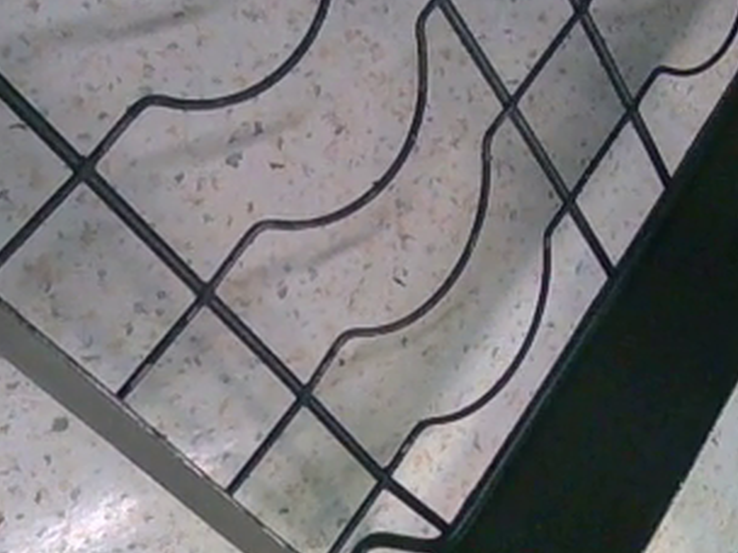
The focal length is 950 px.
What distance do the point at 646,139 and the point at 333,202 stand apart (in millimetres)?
123

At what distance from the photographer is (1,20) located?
0.179 metres

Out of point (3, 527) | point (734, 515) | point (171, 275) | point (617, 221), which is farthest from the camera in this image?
point (734, 515)

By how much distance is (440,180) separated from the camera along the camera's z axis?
261 millimetres

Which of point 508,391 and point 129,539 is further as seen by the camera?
point 508,391

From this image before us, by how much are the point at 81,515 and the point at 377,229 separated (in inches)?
4.06

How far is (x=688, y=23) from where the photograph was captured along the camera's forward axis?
0.330 m

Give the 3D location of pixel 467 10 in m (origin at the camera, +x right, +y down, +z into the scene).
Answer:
(0.026, -0.072, 0.261)

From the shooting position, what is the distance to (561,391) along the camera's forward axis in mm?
258

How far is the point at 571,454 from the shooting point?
0.244 m

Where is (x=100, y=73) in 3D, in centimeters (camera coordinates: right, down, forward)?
(-5.6, -4.2, 19.4)

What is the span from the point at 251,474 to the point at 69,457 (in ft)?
0.161

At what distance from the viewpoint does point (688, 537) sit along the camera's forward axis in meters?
0.371

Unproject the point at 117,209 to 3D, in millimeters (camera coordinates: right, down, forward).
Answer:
(-53, -14, 196)

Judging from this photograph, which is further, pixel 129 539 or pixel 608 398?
pixel 608 398

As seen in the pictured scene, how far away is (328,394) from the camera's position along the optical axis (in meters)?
0.244

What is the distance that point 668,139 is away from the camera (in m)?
0.330

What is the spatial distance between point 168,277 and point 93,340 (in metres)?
0.022

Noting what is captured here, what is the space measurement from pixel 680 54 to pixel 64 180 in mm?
224

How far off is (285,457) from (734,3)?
0.234 meters

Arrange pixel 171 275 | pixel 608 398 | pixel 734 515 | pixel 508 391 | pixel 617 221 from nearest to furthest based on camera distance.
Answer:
pixel 171 275 → pixel 608 398 → pixel 508 391 → pixel 617 221 → pixel 734 515

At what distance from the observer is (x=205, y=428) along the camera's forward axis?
220 mm

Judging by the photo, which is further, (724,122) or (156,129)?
(724,122)
